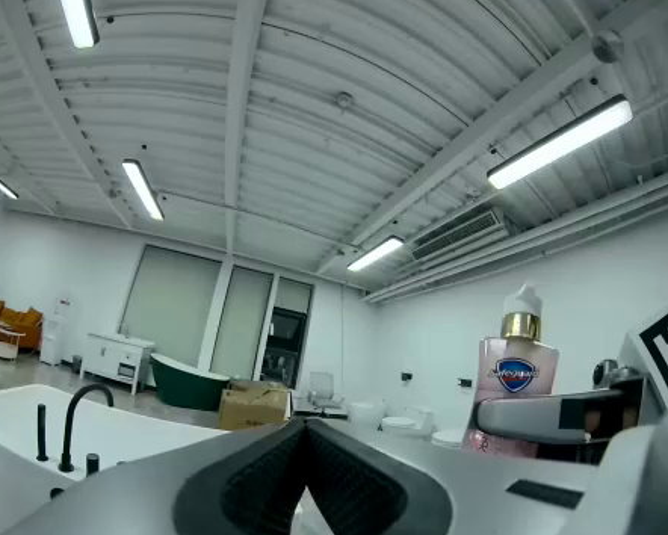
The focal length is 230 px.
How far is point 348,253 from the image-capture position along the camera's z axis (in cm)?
379.7

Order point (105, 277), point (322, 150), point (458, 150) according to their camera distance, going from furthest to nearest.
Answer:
1. point (105, 277)
2. point (322, 150)
3. point (458, 150)

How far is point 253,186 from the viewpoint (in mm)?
2601

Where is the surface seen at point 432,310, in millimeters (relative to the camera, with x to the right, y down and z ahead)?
(1647, 667, 3633)

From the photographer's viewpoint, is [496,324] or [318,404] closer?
[496,324]

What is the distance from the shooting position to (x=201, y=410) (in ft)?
8.28

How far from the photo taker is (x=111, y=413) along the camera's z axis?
697 mm

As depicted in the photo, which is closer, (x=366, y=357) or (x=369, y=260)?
(x=369, y=260)

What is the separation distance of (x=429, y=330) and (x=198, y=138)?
13.083ft

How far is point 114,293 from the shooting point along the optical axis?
113.96 inches

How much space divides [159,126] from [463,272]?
4.12 metres

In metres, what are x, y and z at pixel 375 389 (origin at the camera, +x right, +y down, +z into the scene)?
(0.866, 2.336, 4.038)

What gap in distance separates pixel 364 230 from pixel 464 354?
84.74 inches

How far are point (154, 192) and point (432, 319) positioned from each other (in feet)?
14.65

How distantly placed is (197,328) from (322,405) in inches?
99.49

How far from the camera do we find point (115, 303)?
2861 millimetres

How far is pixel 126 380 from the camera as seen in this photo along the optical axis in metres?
2.23

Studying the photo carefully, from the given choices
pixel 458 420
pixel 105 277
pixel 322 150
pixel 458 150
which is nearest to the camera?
pixel 458 150

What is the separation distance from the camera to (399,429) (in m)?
2.41

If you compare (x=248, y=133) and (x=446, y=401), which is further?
(x=446, y=401)

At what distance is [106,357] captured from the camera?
7.177 feet

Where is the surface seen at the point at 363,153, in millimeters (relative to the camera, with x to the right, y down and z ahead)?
(277, -1037, 2046)

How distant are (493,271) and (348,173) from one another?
2243mm
